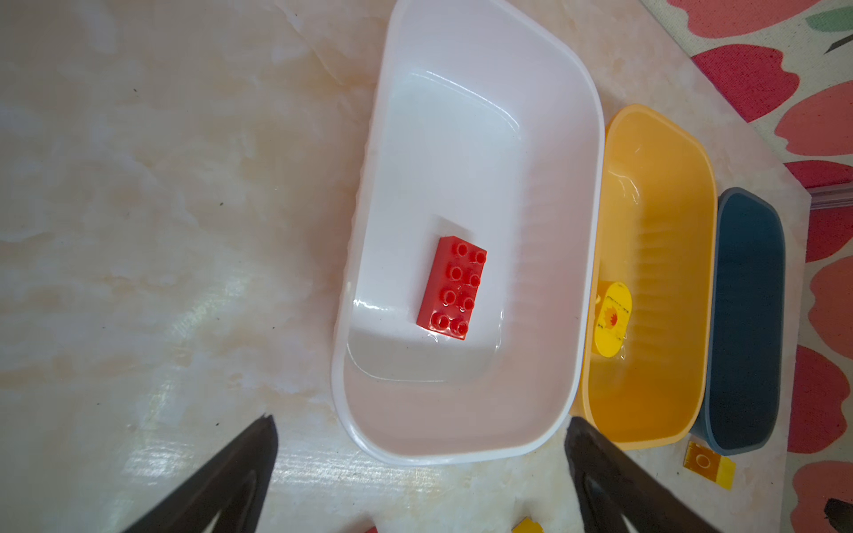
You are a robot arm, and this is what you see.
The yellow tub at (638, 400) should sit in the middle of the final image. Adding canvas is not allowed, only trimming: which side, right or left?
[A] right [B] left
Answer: [B]
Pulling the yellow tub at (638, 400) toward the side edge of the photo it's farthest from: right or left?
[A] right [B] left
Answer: [B]
